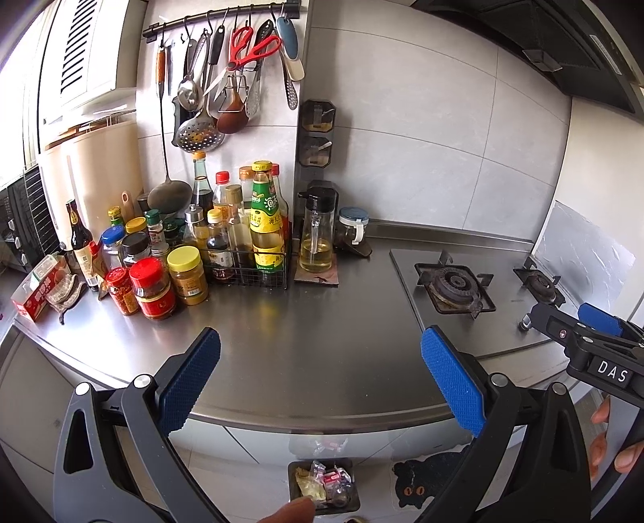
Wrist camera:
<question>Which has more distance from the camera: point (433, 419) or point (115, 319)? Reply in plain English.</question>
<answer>Looks like point (115, 319).</answer>
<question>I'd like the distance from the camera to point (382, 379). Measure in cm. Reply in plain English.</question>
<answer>Estimated at 37.7 centimetres.</answer>
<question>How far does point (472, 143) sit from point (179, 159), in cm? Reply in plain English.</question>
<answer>Just about 85.6 centimetres.</answer>
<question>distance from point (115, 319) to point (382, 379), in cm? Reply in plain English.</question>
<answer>About 56.9 centimetres.</answer>
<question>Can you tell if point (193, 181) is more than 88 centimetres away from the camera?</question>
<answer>no</answer>
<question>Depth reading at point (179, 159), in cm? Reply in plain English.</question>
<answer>Close to 50.8 centimetres.</answer>
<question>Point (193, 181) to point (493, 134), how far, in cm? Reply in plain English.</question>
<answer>The distance is about 92.3 centimetres.</answer>
